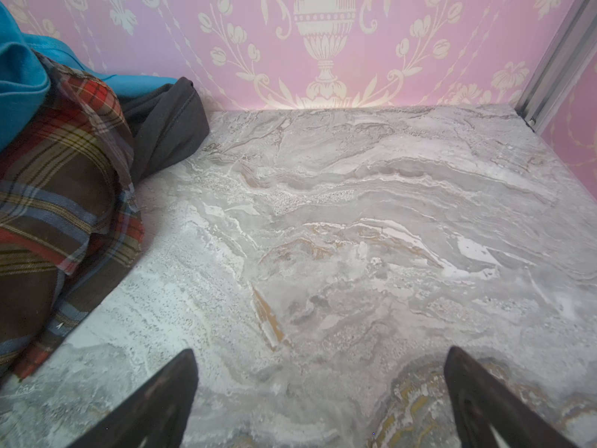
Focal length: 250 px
### Which image direction, left or right, takes a centred tool toward the bright blue cloth at 131,86?
left

### If I push the bright blue cloth at 131,86 from its left side, will it move toward the centre or away from the centre of the photo?
toward the centre

